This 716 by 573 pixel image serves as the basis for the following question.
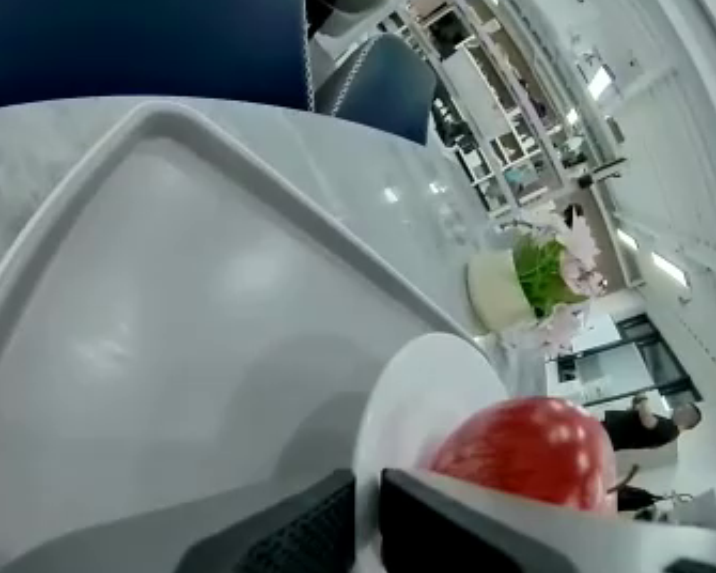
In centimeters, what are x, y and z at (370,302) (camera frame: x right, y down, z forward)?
(0.9, 1.1, 23.3)

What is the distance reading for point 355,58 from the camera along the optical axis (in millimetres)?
448

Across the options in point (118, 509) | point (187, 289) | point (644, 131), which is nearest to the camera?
point (118, 509)

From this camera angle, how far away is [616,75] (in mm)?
2820

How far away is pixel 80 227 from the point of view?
0.335ft

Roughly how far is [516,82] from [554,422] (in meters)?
2.684

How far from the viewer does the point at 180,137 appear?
0.480 feet

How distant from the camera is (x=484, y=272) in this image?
1.552 feet

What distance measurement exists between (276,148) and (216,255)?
5.26 inches

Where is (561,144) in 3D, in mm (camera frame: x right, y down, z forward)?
(1606, -1173, 2252)

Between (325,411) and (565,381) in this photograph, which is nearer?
(325,411)

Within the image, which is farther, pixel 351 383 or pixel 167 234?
pixel 351 383

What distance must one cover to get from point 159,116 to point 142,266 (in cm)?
7.4

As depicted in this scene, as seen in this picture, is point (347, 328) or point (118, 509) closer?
point (118, 509)

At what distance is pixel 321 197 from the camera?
267 mm

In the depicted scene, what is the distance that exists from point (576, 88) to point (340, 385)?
294.4 cm

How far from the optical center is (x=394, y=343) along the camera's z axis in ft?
0.779

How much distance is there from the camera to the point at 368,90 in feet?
1.579

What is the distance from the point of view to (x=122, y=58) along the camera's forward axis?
0.182 m

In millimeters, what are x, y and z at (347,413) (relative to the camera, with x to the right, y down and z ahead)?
(-6, 73, 176)

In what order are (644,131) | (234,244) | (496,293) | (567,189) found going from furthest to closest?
1. (644,131)
2. (567,189)
3. (496,293)
4. (234,244)

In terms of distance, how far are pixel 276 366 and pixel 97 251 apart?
93 millimetres

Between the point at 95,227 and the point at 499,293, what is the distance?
0.460 m
